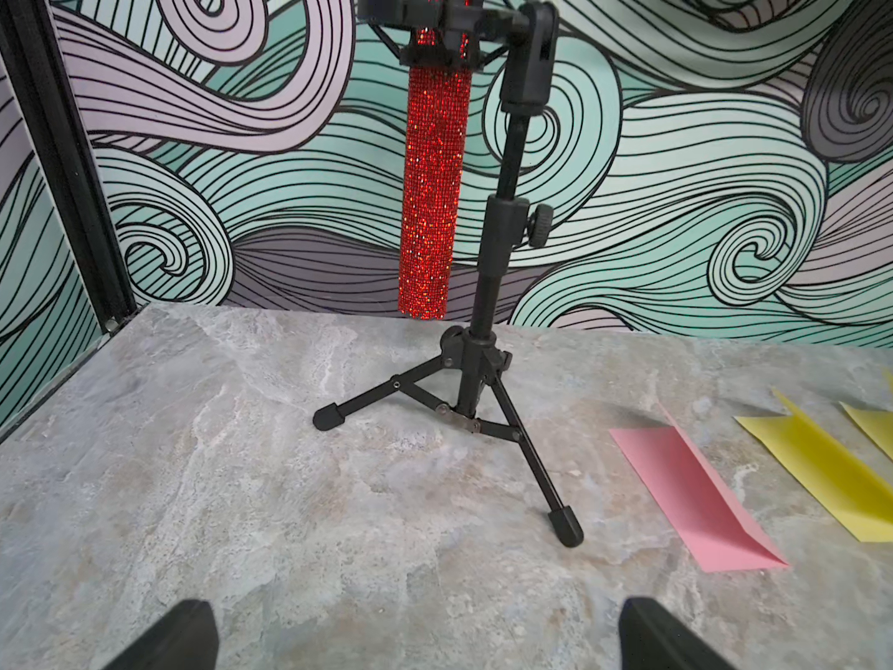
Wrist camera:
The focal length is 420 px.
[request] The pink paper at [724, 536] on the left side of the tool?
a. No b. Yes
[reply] a
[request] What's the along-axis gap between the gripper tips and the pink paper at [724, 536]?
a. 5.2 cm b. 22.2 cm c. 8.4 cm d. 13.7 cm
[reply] d
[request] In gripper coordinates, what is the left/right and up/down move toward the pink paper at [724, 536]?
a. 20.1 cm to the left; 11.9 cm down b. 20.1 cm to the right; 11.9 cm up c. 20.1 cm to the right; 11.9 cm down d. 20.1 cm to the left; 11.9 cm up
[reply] c
